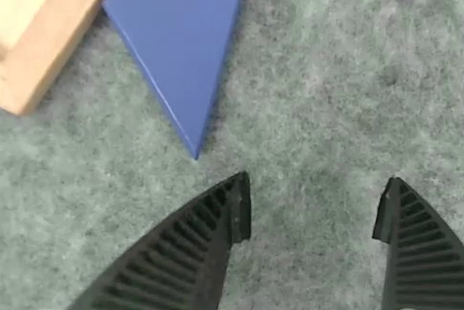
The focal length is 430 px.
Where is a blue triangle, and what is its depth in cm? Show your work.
Position in the image: (174, 19)
Opposite edges: (107, 13), (228, 45)
Span in pixels = sqrt((228 - 107)^2 + (45 - 13)^2) = 125 px
Physical span: about 3.2 cm
Depth = focal length * physical span / span in pixels = 430 * 3.2 / 125 = 11.0 cm
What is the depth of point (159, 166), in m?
0.124
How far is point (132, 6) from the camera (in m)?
0.112
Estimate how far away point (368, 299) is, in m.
0.138
